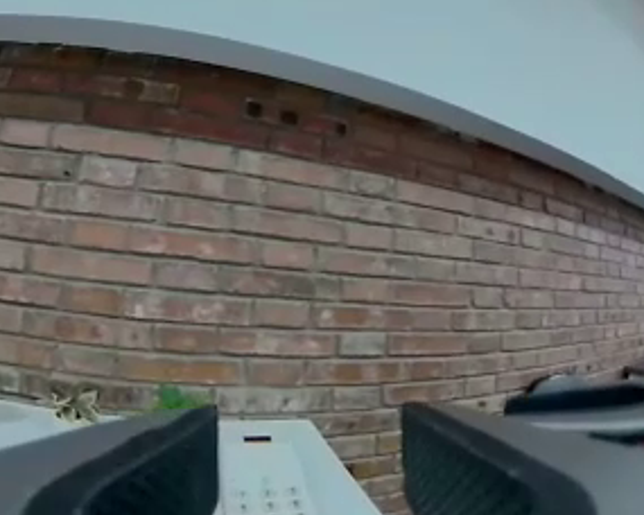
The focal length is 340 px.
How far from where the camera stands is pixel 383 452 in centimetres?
72.3

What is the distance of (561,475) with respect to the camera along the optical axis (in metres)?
0.05

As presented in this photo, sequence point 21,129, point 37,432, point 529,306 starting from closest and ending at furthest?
point 37,432, point 21,129, point 529,306

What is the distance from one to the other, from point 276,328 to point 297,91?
487 millimetres

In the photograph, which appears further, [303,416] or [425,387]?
[425,387]

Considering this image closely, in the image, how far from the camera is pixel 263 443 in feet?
1.36

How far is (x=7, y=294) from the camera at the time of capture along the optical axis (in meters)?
0.48

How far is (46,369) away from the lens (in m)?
0.50

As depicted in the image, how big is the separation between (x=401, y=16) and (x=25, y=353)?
97.5 cm

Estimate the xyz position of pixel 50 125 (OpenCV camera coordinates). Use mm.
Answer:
(-505, -244, 506)

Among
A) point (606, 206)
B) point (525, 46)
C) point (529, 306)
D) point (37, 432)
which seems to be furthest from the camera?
point (606, 206)

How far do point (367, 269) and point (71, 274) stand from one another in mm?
572

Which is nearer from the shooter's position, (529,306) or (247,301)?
(247,301)

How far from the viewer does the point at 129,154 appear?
559 mm

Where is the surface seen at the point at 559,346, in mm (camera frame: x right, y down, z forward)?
(741, 284, 942)

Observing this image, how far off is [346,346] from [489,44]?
2.550ft

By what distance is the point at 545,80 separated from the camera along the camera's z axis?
76.2 centimetres

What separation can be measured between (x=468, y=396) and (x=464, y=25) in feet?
2.95

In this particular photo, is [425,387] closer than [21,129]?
No

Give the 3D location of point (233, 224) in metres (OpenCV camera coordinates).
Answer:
(-0.165, -0.061, 0.623)

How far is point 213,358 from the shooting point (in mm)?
603

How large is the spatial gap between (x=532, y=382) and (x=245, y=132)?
1.02m

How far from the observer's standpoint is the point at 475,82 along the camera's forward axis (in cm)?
66.5
